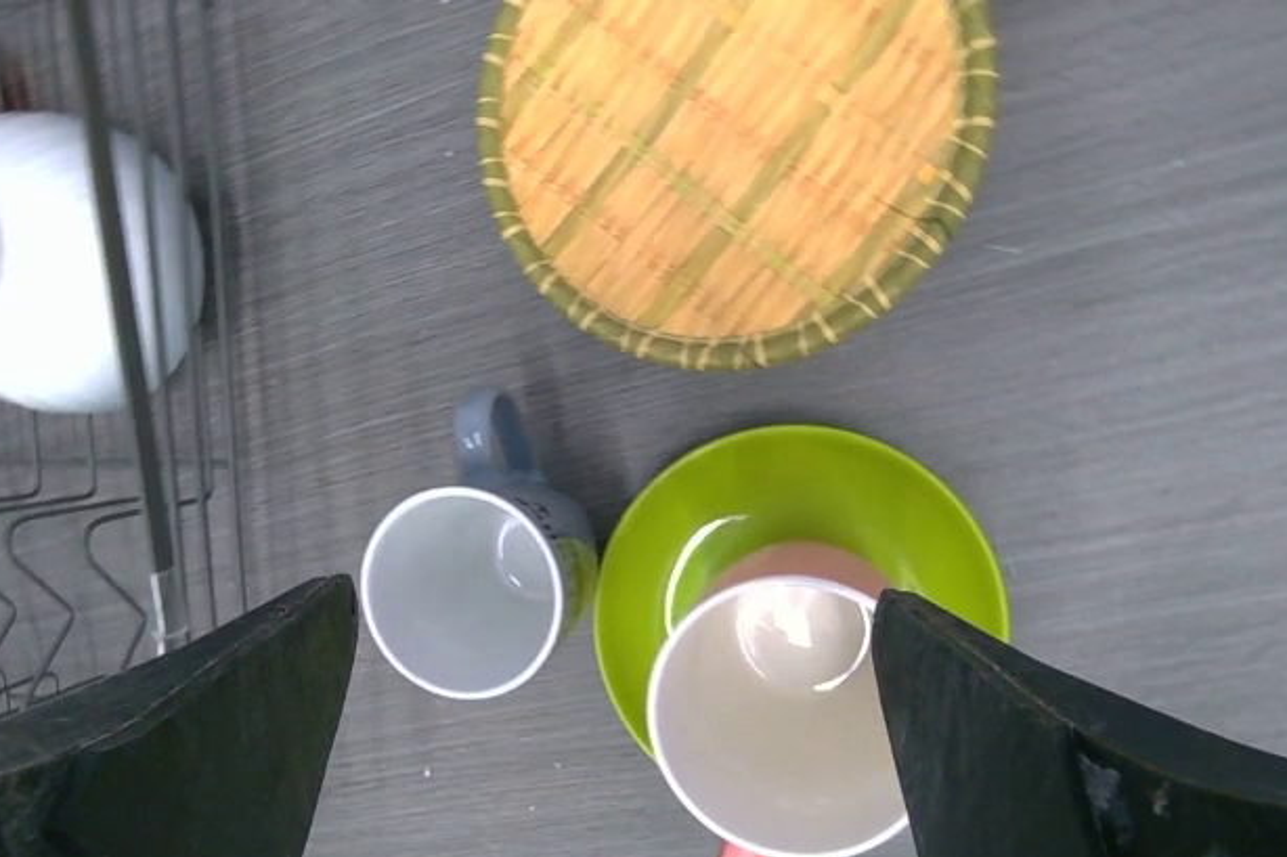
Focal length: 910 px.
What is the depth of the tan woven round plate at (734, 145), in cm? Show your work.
Actual size ≈ 17.1 cm
Edges: (487, 184), (975, 184)
Size in the image = 975 − 487 = 488 px
Distance from the camera = focal length × actual size ÷ size in the image = 910 × 17.1 ÷ 488 = 31.9 cm
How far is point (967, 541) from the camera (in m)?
0.318
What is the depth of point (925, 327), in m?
0.327
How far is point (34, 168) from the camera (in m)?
0.312
